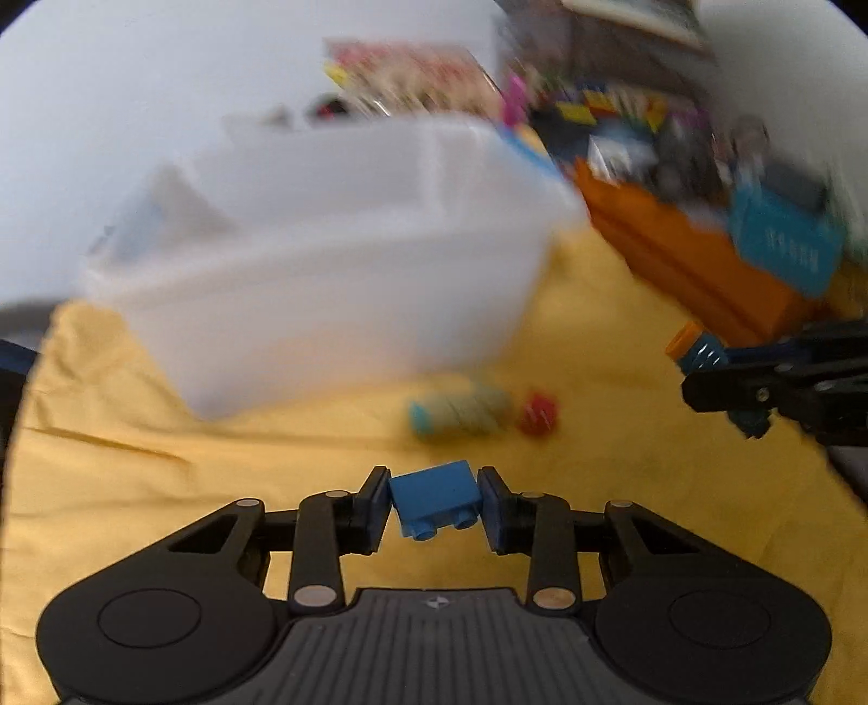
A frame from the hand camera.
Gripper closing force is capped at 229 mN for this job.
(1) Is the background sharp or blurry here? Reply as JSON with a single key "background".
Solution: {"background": "blurry"}
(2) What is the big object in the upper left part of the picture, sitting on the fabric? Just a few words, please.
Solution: A white plastic bin
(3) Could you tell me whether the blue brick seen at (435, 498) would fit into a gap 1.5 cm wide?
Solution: Nope.
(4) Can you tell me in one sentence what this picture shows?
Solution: A black gripper holds a small blue toy brick above a yellow cloth, with a white plastic bin behind it and a cluttered pile of items in the background.
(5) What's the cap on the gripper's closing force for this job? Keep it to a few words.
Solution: 229 mN
